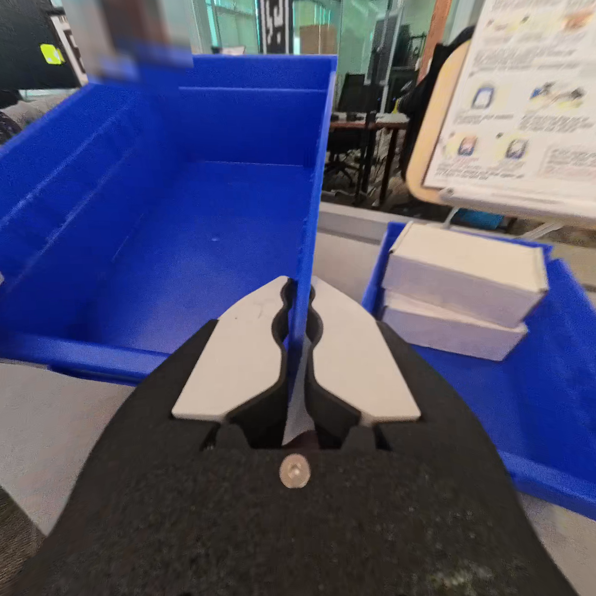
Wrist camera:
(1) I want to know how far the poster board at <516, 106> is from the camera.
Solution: About 36.7 cm
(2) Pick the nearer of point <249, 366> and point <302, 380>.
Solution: Point <249, 366>
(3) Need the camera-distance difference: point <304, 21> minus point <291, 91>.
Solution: About 471.1 cm
